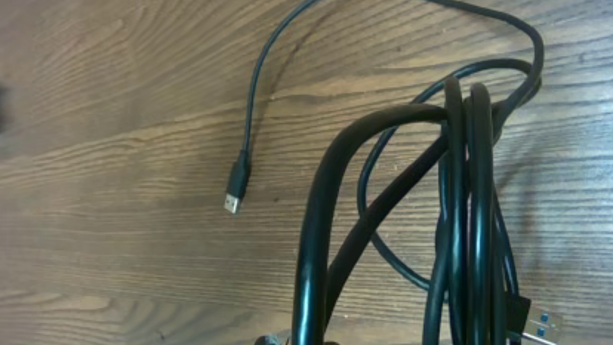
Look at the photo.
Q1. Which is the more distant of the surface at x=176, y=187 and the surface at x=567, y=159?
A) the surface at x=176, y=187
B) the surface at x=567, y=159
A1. A)

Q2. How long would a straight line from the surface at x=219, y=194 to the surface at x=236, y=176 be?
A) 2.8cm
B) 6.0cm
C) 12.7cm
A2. A)

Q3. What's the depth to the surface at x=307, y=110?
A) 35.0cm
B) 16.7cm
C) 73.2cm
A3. A)

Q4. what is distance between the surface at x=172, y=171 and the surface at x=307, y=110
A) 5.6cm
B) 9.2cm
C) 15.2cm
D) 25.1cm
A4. C)

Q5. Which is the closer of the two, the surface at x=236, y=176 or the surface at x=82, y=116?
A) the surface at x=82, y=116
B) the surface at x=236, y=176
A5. B)

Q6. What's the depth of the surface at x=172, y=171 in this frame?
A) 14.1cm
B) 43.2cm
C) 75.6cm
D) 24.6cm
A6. B)

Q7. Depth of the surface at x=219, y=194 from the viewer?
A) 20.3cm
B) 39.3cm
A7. B)

